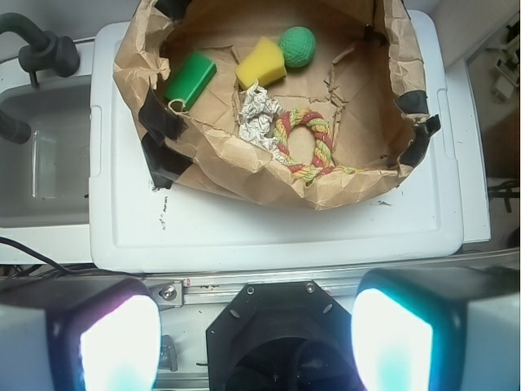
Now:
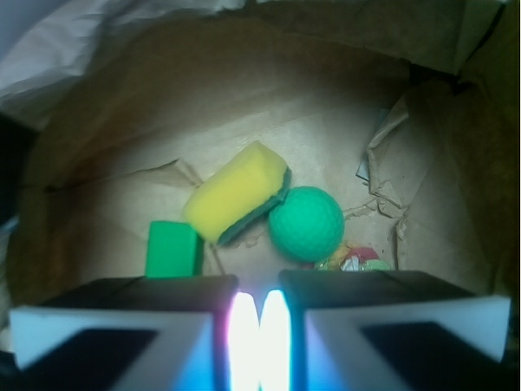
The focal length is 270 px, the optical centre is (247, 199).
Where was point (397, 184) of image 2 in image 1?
[344, 90]
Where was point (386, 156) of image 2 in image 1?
[341, 74]
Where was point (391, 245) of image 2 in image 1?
[333, 119]
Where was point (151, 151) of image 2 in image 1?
[218, 40]
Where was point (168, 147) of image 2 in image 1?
[228, 40]
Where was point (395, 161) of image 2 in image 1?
[345, 78]
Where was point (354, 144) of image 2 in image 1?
[326, 65]
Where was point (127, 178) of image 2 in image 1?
[202, 51]
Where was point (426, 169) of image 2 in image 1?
[362, 86]
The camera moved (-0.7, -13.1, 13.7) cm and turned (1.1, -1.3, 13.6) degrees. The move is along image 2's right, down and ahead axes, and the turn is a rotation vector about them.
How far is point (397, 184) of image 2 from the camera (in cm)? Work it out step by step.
In image 1: (344, 90)
Lens distortion: small
Without the rotation = (344, 90) rotated by (-1.1, 1.3, -13.6) degrees = (322, 75)
Shift in y = 75 - 184 = -109 px
Pixels from centre = 75 - 199 = -124 px
Depth = (focal length × move down - pixels from centre × move ahead) / shift = (270 × (-13.1) - (-124) × 13.7) / (-109) = (-3537 - (-1698.8)) / (-109) = -1838.2 / (-109) = 16.9 cm
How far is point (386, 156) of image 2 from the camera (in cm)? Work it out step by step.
In image 1: (341, 74)
Lens distortion: small
Without the rotation = (341, 74) rotated by (-1.1, 1.3, -13.6) degrees = (315, 60)
Shift in y = 60 - 156 = -96 px
Pixels from centre = 60 - 199 = -139 px
Depth = (focal length × move down - pixels from centre × move ahead) / shift = (270 × (-13.1) - (-139) × 13.7) / (-96) = (-3537 - (-1904.3)) / (-96) = -1632.7 / (-96) = 17.0 cm
